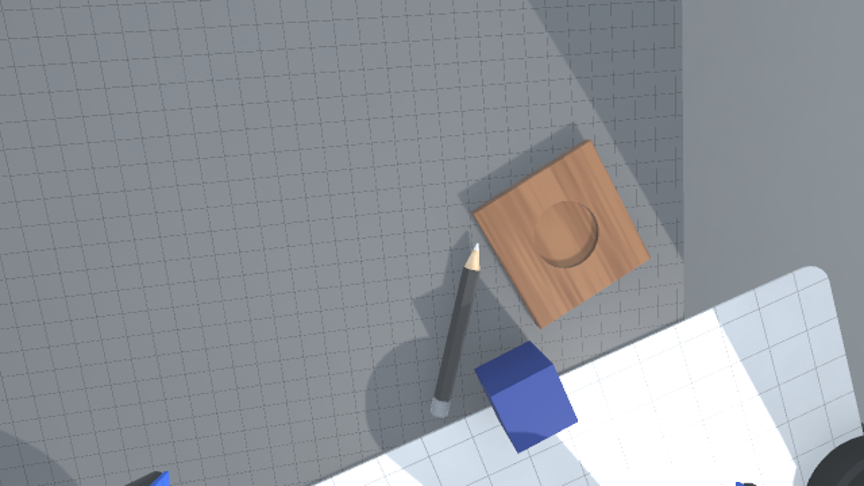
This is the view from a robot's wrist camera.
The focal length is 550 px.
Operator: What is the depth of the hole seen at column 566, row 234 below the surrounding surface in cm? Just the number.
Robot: 0.4
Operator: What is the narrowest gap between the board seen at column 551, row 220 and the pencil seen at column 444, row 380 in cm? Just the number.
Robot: 0.5
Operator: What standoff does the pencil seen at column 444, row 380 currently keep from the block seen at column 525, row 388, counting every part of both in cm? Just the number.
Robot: 1.0
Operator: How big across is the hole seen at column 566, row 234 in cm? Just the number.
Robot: 3.8
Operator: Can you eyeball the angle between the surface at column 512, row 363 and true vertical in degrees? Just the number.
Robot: 0
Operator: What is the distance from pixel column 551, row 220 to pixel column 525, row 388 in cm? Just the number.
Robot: 9.1
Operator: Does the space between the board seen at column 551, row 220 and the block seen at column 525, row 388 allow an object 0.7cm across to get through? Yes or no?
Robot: Yes
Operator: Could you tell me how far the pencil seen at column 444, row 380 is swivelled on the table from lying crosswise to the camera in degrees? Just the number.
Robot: 78
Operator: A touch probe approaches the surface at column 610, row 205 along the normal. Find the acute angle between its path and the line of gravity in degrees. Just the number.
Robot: 0
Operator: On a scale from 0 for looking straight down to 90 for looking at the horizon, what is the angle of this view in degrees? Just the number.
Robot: 13
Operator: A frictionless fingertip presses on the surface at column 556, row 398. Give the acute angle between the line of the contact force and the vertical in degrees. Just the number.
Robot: 0
